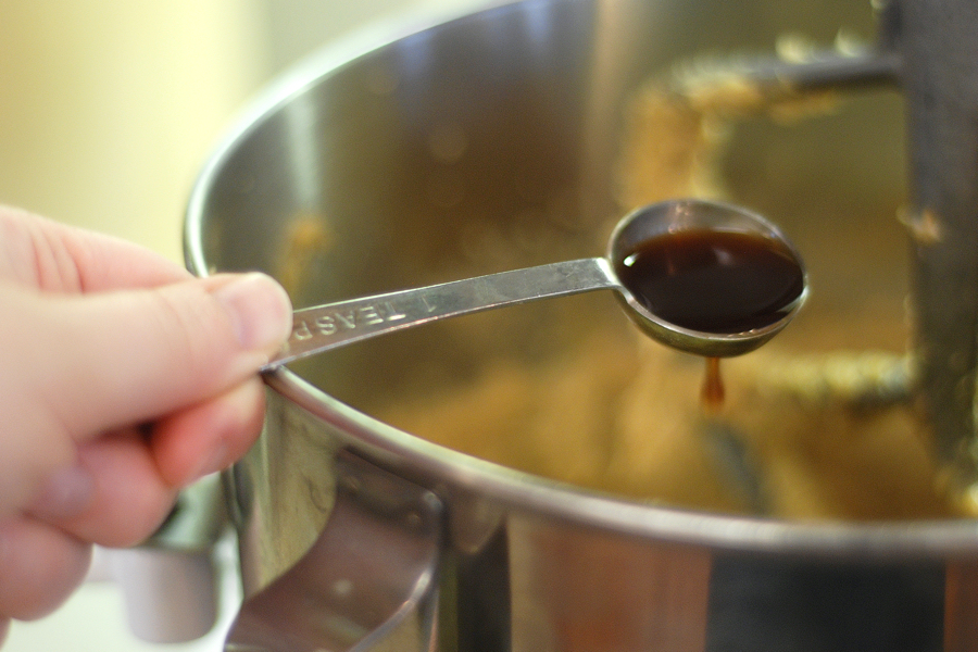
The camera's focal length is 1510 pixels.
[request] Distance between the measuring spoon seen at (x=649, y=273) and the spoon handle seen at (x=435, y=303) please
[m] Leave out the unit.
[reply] 0.059
